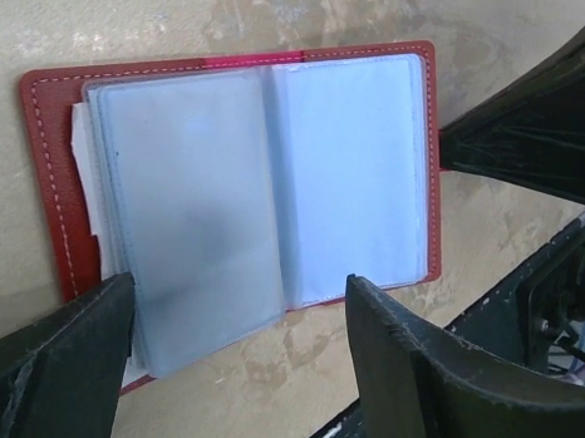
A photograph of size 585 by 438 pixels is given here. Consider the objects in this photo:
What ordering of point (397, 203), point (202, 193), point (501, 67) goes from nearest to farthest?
point (202, 193)
point (397, 203)
point (501, 67)

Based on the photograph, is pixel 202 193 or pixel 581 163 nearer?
pixel 202 193

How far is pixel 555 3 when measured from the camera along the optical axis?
0.35 metres

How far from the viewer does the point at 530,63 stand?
0.34m

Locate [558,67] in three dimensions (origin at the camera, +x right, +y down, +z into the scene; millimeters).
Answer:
(110, -63, 207)

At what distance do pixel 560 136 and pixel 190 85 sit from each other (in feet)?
0.52

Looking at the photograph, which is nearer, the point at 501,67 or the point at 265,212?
the point at 265,212

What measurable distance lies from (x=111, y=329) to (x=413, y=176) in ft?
0.44

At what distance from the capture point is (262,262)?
0.18 m

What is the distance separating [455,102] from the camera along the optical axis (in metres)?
0.28

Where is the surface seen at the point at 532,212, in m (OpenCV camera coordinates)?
(0.182, -0.005, 0.380)

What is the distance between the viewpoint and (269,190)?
175 mm

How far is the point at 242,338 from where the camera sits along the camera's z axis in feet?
0.59

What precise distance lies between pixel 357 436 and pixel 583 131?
179mm

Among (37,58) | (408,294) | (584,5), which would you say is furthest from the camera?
(584,5)

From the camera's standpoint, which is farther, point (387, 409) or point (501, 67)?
point (501, 67)

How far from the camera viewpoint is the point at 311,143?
0.18 meters

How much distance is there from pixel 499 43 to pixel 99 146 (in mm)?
261

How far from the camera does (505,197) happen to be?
0.34 m

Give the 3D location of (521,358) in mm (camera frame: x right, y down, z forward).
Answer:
(176, 107, 389)

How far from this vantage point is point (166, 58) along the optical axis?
0.15m

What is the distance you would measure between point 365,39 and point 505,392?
182mm

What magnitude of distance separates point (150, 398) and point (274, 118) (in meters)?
0.11
